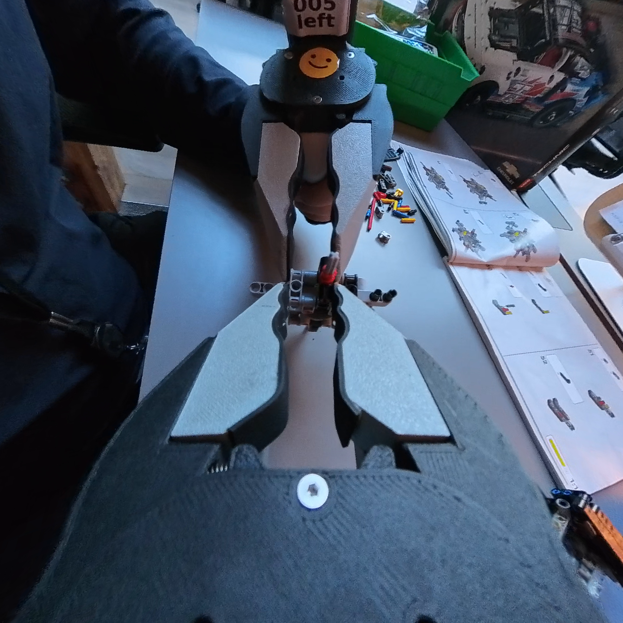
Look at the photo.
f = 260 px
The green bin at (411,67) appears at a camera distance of 43.1 centimeters.
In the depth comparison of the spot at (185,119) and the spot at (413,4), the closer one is the spot at (185,119).
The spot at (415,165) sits 42.8 centimeters from the camera.
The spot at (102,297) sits 21.8 centimeters from the camera.
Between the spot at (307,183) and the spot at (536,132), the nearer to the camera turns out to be the spot at (307,183).
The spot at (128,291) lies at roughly 25.4 centimeters from the camera.
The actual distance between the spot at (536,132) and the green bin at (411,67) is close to 24.6 centimeters.
